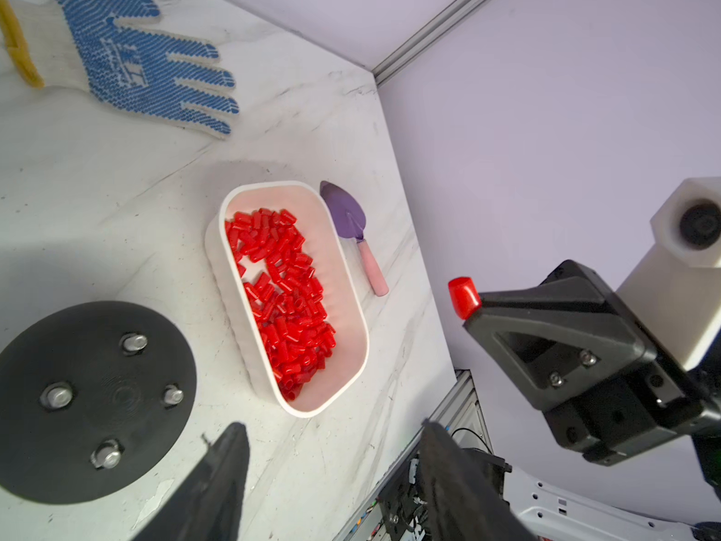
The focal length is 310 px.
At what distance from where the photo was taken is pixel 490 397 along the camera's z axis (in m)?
0.80

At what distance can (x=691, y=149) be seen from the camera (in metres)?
0.51

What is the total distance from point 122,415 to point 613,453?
0.27 metres

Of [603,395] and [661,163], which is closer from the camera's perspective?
[603,395]

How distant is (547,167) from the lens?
62.2 centimetres

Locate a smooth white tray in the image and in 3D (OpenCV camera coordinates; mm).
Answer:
(336, 251), at (-34, -25, 419)

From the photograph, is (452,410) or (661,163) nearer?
(661,163)

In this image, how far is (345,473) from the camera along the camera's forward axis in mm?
434

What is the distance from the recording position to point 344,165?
22.65 inches

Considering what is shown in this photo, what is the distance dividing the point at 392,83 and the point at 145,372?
79.6 cm

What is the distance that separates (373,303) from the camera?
55.9 cm

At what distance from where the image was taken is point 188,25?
37.7 cm

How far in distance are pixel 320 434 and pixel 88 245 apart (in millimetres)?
331

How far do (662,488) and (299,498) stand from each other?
2.340ft

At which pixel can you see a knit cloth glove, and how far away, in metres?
(134,65), 0.313 metres

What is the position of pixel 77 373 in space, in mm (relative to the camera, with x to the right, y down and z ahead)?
(-154, 52, 158)

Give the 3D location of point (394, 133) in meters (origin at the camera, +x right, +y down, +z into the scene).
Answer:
(0.082, -0.328, 0.792)

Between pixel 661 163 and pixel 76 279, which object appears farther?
pixel 661 163

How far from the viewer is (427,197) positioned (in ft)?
2.54
